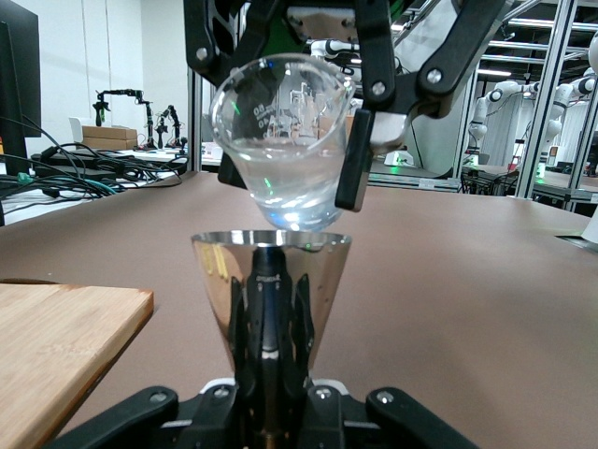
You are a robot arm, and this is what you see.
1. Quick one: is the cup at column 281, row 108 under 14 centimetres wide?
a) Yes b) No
a
